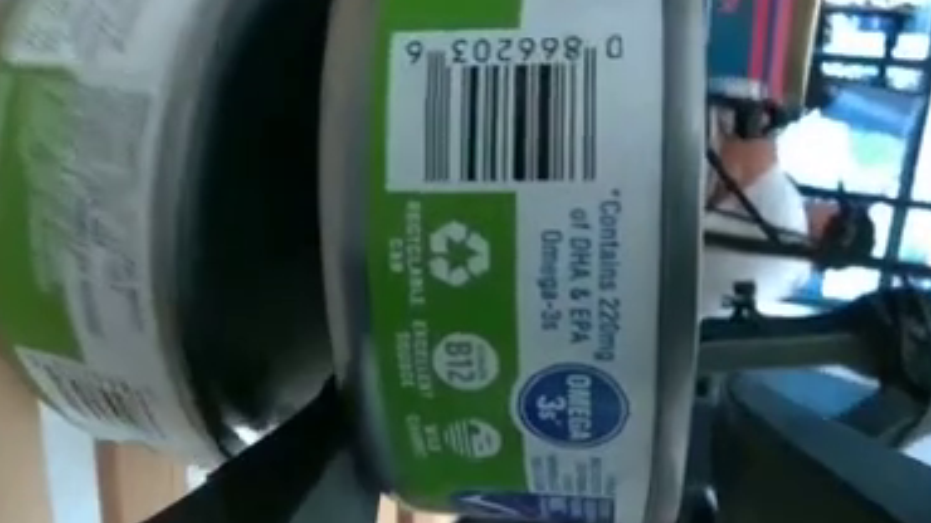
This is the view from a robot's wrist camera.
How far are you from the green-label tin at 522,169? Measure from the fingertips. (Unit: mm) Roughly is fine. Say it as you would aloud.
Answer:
forty-four millimetres
